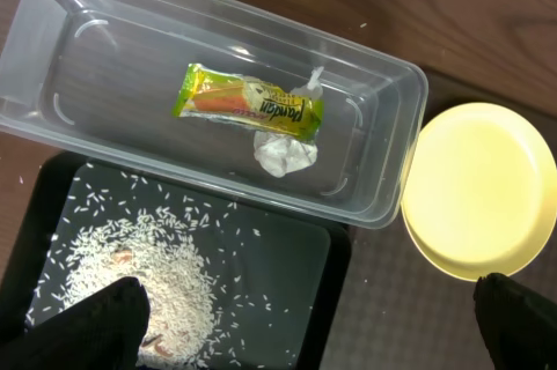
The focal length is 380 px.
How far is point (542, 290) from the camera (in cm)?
42.2
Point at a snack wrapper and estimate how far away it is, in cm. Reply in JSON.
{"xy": [250, 104], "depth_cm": 33.6}
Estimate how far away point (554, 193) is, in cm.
41.2
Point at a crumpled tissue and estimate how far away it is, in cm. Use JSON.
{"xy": [285, 153], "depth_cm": 34.4}
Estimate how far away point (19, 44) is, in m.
0.301
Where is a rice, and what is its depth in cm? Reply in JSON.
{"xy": [155, 283], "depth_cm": 35.1}
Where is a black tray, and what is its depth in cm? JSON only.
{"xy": [317, 266], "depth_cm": 38.0}
